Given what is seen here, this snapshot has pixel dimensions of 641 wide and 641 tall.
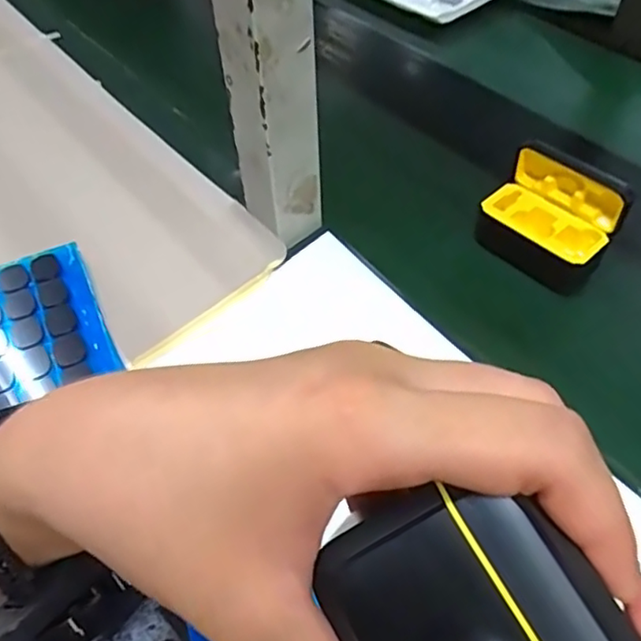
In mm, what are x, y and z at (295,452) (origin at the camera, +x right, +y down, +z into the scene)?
(-5, 24, 113)

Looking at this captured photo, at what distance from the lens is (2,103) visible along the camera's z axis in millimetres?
684

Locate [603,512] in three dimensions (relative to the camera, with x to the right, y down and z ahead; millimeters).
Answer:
(50, 34, 109)

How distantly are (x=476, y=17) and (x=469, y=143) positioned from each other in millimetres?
140

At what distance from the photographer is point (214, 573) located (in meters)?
0.114

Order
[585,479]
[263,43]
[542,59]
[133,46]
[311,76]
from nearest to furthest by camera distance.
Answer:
[585,479] → [263,43] → [311,76] → [542,59] → [133,46]

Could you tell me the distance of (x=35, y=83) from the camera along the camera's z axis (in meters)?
0.700

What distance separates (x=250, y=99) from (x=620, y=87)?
1.611 feet

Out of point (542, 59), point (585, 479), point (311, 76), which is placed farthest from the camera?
point (542, 59)

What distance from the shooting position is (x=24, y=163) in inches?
28.43

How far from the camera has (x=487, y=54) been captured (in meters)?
0.681

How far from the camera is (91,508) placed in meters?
0.119

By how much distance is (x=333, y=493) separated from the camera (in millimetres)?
115

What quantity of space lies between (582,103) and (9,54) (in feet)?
2.080

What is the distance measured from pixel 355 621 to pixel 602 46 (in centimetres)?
68.8

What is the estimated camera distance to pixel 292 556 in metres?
0.119

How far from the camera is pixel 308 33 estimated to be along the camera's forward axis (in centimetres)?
33.5

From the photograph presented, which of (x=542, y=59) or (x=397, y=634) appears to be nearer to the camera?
(x=397, y=634)

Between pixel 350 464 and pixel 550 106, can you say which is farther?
pixel 550 106

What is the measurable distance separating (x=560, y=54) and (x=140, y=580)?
2.311ft

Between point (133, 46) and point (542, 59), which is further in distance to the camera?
point (133, 46)

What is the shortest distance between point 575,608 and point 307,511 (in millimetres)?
54

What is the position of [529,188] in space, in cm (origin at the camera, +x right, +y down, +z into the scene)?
(15.1, -9.5, 44.5)
